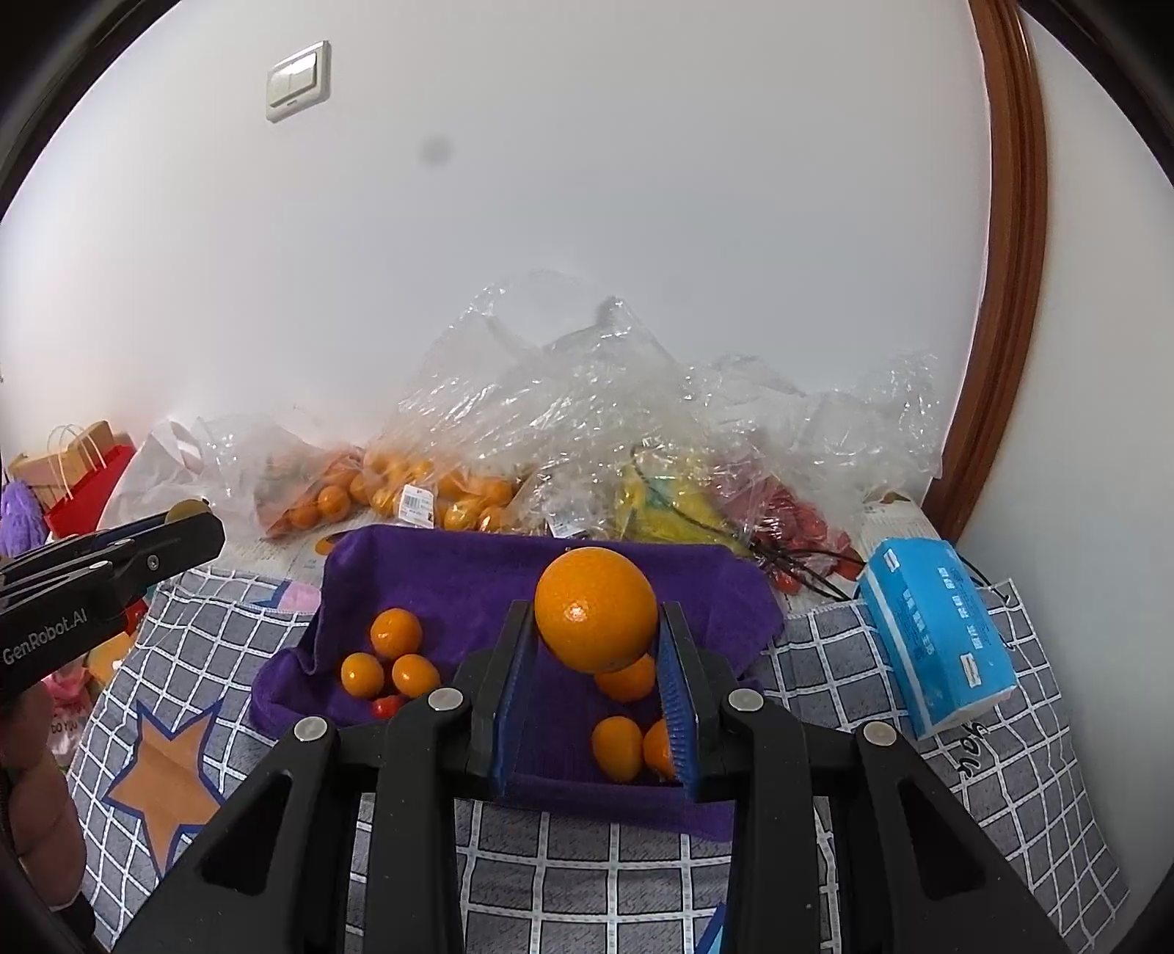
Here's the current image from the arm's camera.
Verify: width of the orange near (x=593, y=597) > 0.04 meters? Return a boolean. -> false
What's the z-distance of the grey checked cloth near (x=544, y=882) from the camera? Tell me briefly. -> About 0.191 meters.
